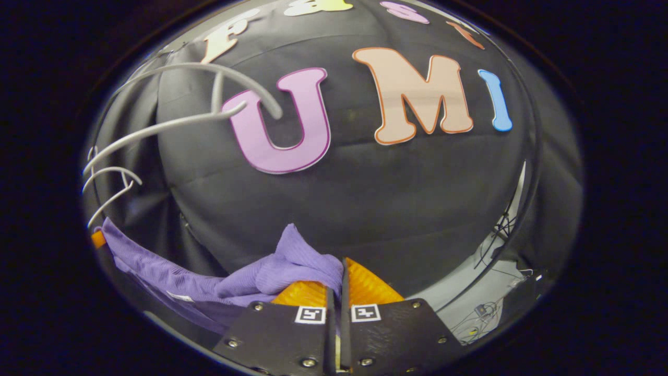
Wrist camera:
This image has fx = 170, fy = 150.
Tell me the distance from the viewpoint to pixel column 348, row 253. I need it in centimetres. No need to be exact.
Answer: 52 cm
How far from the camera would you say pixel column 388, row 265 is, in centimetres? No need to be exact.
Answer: 55 cm
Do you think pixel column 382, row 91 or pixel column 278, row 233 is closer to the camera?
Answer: pixel column 382, row 91
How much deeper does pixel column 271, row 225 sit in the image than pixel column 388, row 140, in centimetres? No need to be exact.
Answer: 10 cm
